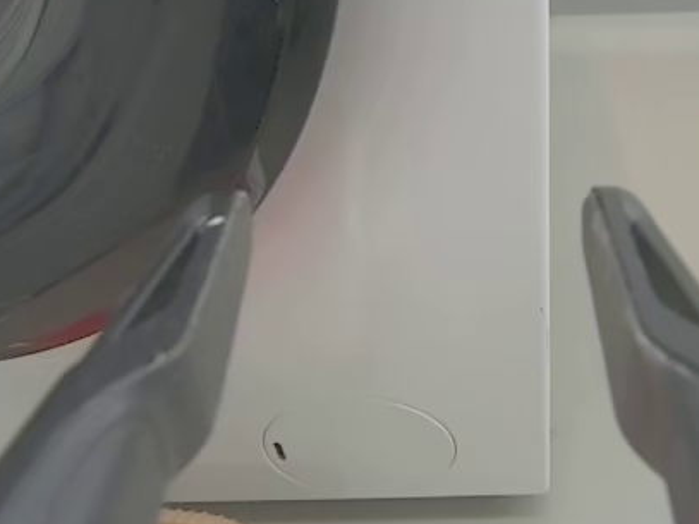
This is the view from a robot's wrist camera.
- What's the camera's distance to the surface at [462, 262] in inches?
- 16.2 inches.
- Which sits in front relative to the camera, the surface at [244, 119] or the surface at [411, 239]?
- The surface at [244, 119].
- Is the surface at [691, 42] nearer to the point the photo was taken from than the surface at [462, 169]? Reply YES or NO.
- NO.
